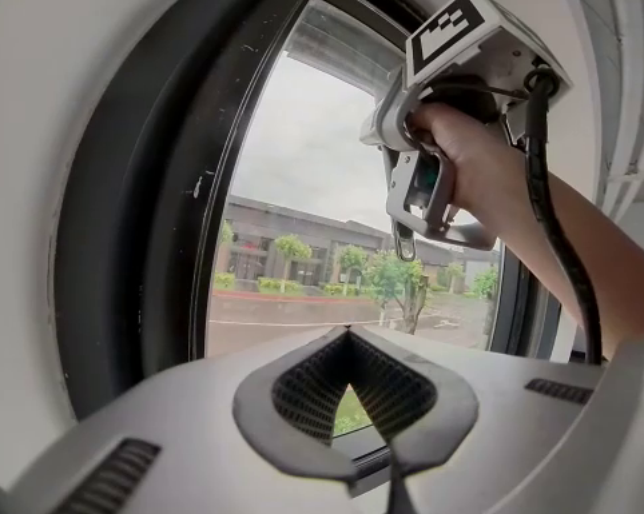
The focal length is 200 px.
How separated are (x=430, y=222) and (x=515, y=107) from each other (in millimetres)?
113

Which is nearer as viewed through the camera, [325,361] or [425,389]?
[425,389]

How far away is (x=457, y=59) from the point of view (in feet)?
0.19

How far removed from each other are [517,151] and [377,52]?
15.48 inches

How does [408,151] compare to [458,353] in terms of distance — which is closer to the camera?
[458,353]

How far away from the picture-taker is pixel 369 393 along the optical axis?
9.2cm

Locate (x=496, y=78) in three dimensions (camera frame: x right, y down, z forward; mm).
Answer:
(102, -103, 64)

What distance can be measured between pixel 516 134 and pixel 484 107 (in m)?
0.04

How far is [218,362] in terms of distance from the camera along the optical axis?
73mm

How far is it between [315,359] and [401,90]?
0.504ft

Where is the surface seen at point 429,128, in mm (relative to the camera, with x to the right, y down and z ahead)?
(69, -83, 103)

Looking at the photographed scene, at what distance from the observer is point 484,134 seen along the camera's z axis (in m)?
0.08

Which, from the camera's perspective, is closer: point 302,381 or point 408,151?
point 302,381

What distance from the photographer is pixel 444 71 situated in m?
0.07

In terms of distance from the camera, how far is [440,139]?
9.9 cm

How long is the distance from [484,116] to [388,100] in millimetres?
75

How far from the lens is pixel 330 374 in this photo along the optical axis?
3.74 inches

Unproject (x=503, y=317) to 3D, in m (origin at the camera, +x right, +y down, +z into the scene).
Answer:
(0.547, 0.207, 0.479)

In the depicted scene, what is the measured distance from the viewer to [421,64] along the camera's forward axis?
0.07m

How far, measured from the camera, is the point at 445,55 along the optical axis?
0.06 m

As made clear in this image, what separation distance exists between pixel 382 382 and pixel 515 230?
10.7cm
